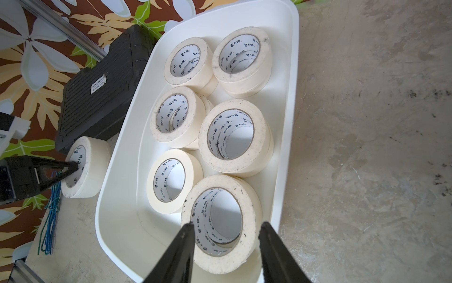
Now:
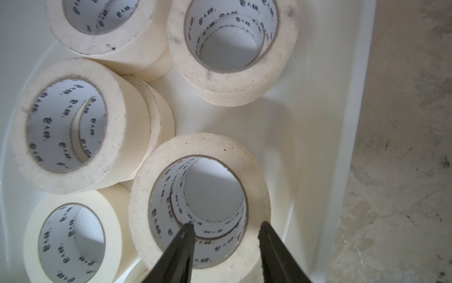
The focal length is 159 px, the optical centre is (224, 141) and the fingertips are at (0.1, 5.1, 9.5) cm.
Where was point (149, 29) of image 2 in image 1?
[204, 67]
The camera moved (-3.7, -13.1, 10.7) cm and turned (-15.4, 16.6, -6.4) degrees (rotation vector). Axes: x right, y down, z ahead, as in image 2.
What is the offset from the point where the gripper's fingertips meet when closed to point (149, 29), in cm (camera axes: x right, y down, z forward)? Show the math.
Same point in image 1: (204, 67)
Lens distortion: small, but non-square pixels can throw off triangulation
Depth ~ 14.5 cm
Right of the camera ~ -6.9 cm
Down from the camera ~ -9.5 cm
From the fingertips = (right, down, depth) - fingertips = (-6.9, -9.5, 14.5) - (0.1, 5.1, 9.5) = (-7.0, -14.6, 5.0) cm
Between the fingers? no
